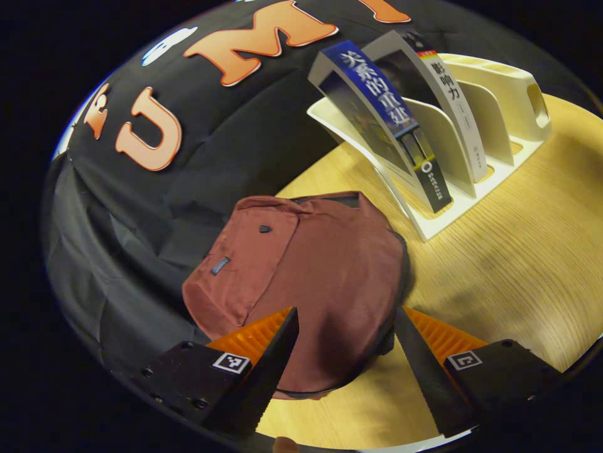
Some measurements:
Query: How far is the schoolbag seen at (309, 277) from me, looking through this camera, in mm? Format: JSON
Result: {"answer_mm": 216}
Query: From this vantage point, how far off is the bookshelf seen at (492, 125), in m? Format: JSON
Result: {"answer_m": 0.126}
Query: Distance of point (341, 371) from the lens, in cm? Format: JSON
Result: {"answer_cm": 12.8}
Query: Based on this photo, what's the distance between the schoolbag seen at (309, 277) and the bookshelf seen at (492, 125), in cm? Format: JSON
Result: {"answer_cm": 30.9}
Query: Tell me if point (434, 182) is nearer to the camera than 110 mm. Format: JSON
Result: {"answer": false}
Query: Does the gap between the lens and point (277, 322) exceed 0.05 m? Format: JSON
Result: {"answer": true}
